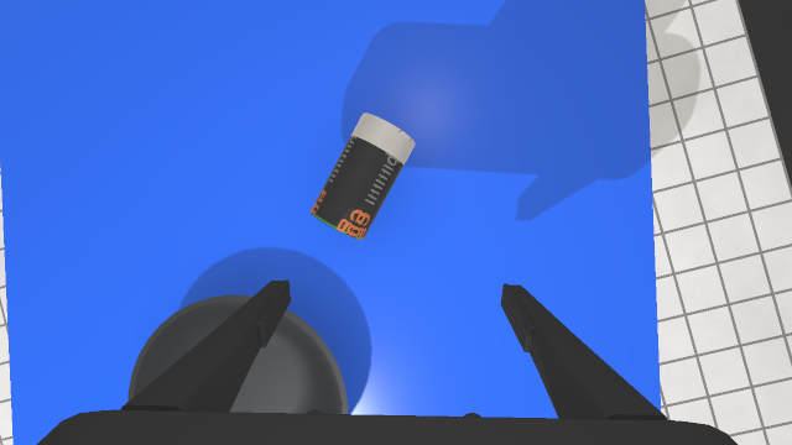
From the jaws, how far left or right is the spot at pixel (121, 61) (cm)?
Approximately 17.3 cm to the left.
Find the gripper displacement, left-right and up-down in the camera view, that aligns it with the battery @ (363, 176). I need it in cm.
Approximately 1.7 cm to the left and 4.6 cm up.
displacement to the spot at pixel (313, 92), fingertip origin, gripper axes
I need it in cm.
That's 5.1 cm to the left, 8.7 cm up and 8.7 cm forward.
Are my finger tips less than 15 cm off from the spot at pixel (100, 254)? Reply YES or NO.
NO.
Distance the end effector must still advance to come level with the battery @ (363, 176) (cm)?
It's 3.7 cm.
